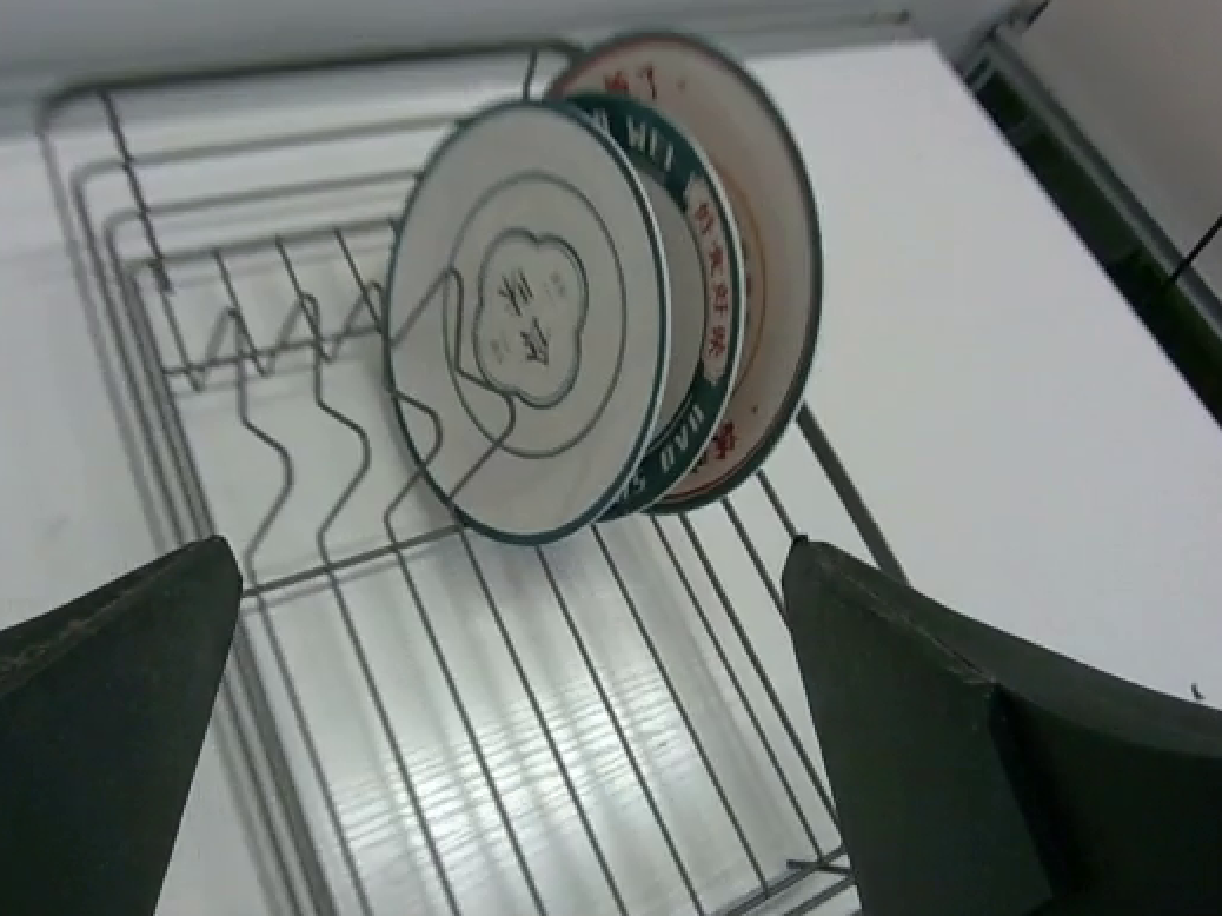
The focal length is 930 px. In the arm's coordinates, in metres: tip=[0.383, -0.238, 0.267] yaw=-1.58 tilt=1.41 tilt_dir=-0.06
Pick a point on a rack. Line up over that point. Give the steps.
Rack: at (530, 775)
Where the gripper would land: (350, 820)
Error right in the image ≈ 0.074 m
Error up in the image ≈ 0.021 m
Image right, in the arm's axes = (cos(yaw), sin(yaw)) = (cos(-1.58), sin(-1.58)) = (-0.009, -1.000)
Image up, in the arm's axes = (-sin(yaw), cos(yaw)) = (1.000, -0.009)
Move = error right * image right + error up * image up = 0.074 * (-0.009, -1.000) + 0.021 * (1.000, -0.009) = (0.020, -0.074) m
New position = tip + move = (0.383, -0.238) + (0.020, -0.074) = (0.403, -0.312) m
Distance to move = sqrt(0.020^2 + (-0.074)^2) = 0.077 m
Lined up before the move (within 0.02 m)? 0.077 >= 0.02, so no
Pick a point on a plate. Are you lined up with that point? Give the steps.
Plate: at (526, 281)
Where the gripper would land: (350, 820)
Error right in the image ≈ 0.044 m
Error up in the image ≈ 0.199 m
Image right, in the arm's axes = (cos(yaw), sin(yaw)) = (cos(-1.58), sin(-1.58)) = (-0.009, -1.000)
Image up, in the arm's axes = (-sin(yaw), cos(yaw)) = (1.000, -0.009)
Move = error right * image right + error up * image up = 0.044 * (-0.009, -1.000) + 0.199 * (1.000, -0.009) = (0.199, -0.046) m
New position = tip + move = (0.383, -0.238) + (0.199, -0.046) = (0.582, -0.284) m
Distance to move = sqrt(0.199^2 + (-0.046)^2) = 0.204 m
Lined up (within 0.02 m)? 0.204 >= 0.02, so no
